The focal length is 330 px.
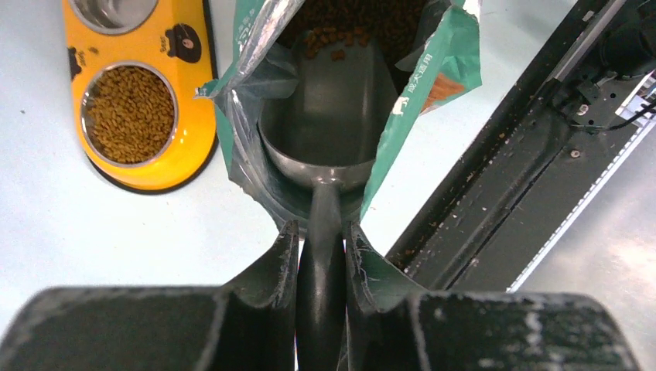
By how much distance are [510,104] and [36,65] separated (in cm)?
68.4

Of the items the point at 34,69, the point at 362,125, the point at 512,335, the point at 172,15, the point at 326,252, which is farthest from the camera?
the point at 34,69

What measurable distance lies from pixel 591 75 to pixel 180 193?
22.14 inches

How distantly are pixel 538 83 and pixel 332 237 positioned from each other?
431 mm

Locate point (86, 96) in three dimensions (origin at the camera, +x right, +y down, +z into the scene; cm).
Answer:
(-32.4, -11.9, 43.7)

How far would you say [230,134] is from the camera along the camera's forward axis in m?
0.142

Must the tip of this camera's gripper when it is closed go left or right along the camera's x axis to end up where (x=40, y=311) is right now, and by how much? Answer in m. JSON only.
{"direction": "left", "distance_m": 0.027}

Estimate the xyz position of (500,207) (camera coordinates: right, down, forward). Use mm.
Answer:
(221, 28, 429)

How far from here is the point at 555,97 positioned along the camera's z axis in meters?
0.414

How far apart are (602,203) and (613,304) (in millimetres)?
131

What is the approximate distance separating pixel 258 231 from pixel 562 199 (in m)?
0.400

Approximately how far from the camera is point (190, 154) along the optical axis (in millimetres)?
453

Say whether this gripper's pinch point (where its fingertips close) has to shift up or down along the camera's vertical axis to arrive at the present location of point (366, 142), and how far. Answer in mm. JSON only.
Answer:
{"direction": "up", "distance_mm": 44}

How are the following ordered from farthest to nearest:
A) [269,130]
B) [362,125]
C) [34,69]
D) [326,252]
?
[34,69] > [362,125] > [269,130] > [326,252]

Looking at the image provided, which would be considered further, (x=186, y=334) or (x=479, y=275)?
(x=479, y=275)

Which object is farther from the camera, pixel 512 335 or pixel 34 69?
pixel 34 69

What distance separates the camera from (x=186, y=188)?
0.475 metres

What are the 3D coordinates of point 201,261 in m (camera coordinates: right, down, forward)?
(-0.185, 0.109, 0.475)

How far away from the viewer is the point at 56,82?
0.492 m

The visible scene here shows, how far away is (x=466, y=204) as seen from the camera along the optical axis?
43.4 centimetres

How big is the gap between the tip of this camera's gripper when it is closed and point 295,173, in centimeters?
3.4

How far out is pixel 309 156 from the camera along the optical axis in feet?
0.629

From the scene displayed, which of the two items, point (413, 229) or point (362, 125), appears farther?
point (413, 229)

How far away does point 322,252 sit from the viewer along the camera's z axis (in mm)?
126

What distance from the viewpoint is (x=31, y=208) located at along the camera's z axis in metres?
0.503

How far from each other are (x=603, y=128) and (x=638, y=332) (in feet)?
0.862

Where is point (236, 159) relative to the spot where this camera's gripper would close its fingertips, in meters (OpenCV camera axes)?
(-0.040, -0.031, 0.000)
